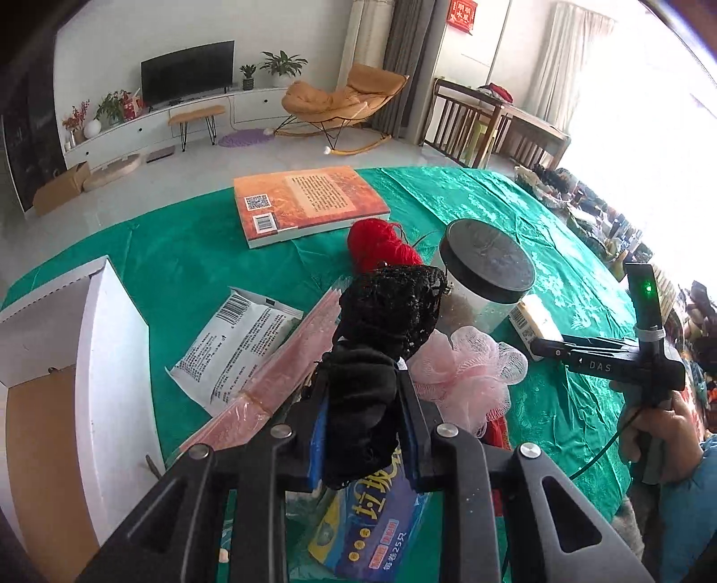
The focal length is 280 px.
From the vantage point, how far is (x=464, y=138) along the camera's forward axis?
71.90 inches

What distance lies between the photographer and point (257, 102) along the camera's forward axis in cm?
181.6

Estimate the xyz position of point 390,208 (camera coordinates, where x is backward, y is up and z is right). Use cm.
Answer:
(-42.6, 16.2, 4.5)

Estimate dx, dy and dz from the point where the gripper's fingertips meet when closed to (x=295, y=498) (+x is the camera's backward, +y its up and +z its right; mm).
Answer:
(-18, -92, -45)

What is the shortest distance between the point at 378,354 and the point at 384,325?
0.015m

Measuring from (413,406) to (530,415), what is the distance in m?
0.233

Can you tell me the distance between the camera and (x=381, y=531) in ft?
0.403

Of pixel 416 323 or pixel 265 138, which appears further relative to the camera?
pixel 265 138

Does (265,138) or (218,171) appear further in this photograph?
(265,138)

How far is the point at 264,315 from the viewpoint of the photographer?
0.246m

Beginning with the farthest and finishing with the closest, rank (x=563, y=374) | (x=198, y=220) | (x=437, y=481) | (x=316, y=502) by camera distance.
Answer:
(x=198, y=220)
(x=563, y=374)
(x=316, y=502)
(x=437, y=481)

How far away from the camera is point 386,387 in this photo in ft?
0.357

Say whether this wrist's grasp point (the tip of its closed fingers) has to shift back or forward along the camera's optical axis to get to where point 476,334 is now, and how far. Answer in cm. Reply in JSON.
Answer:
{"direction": "forward", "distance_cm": 6.5}

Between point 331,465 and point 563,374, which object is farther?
point 563,374

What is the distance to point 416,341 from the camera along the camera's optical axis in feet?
0.438

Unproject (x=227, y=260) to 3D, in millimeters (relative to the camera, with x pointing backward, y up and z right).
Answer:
(-304, 57, -164)

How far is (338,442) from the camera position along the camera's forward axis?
9.5cm

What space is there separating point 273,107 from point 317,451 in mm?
2742

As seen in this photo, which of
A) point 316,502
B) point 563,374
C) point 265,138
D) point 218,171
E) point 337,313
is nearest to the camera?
point 316,502

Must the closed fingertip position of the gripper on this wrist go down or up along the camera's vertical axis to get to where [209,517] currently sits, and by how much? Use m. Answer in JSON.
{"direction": "down", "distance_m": 0.018}

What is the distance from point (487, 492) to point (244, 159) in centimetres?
202.0

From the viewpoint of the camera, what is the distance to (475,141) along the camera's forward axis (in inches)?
68.54

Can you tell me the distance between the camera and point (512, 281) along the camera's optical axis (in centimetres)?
18.3

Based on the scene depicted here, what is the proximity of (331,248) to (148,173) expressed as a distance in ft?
6.927

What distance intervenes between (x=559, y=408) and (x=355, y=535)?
0.869ft

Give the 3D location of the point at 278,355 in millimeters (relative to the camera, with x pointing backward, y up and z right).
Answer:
(-189, -34, -60)

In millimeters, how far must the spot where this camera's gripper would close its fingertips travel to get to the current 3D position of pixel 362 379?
21
